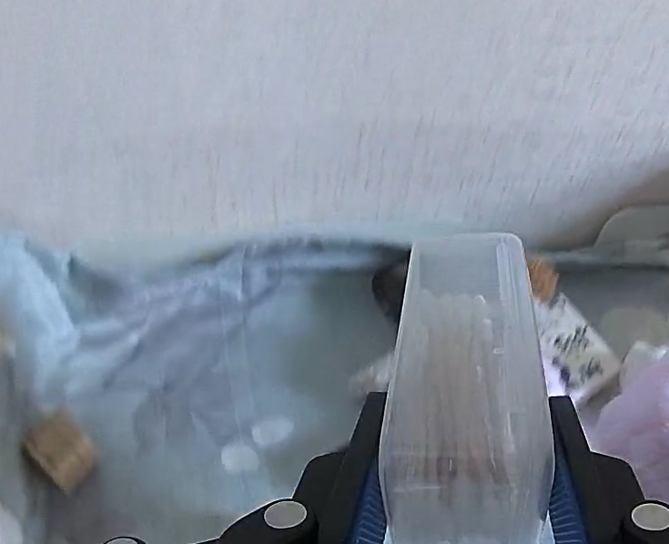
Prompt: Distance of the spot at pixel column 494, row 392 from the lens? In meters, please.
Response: 0.095 meters

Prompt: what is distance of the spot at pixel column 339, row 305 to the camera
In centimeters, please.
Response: 31.1 centimeters

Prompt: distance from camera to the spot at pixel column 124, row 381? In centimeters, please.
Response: 27.1 centimeters

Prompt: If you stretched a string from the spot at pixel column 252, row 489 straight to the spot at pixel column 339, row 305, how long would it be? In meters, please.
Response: 0.115 meters

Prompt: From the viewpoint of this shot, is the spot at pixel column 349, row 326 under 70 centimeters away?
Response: yes

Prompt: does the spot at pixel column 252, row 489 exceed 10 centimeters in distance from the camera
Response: yes

